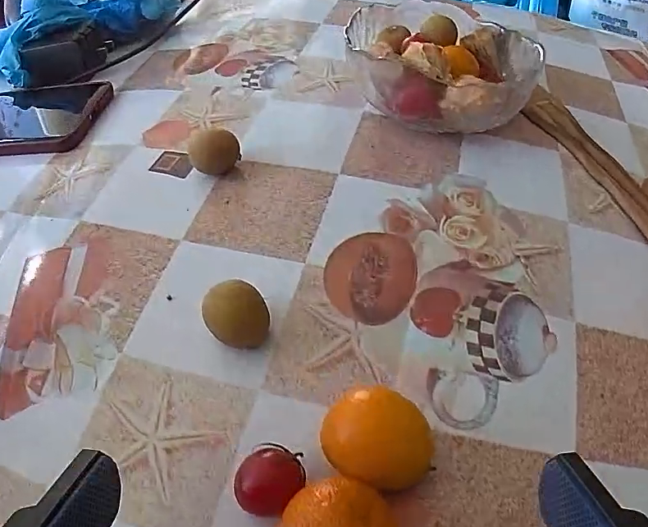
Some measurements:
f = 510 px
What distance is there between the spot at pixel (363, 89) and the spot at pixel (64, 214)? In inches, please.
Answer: roughly 7.3 inches
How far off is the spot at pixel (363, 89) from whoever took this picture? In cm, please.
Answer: Somewhere near 28.7 centimetres.
